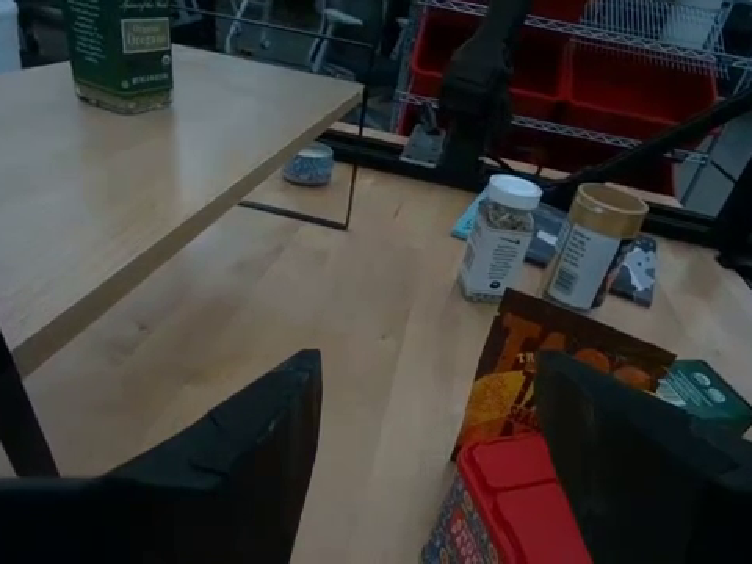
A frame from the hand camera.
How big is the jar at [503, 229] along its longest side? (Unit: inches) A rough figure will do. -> 4 in.
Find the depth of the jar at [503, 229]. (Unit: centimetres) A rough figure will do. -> I'd estimate 42 cm.
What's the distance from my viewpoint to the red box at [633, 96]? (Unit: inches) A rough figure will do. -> Estimated at 73 in.
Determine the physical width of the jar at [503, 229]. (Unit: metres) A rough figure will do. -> Close to 0.05 m.
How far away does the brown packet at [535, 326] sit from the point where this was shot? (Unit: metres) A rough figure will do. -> The depth is 0.24 m.
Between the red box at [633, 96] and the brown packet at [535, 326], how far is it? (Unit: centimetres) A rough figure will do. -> About 196 cm apart.
